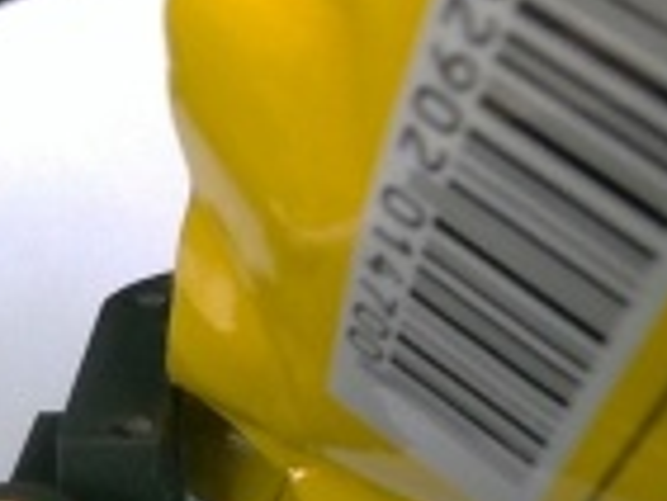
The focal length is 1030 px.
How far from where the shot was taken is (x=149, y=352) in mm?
92

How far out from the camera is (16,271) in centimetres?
30.4

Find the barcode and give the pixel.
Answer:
(579, 144)

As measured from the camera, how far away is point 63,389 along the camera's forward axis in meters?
0.269

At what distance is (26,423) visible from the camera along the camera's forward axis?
10.37 inches

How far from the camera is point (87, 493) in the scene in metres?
0.078

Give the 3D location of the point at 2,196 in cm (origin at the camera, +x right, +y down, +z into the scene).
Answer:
(-10.8, -1.8, 32.9)

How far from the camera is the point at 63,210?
32.0 centimetres

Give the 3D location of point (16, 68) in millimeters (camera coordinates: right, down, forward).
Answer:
(-119, -68, 380)

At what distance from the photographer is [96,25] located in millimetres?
391

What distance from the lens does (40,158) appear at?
340mm
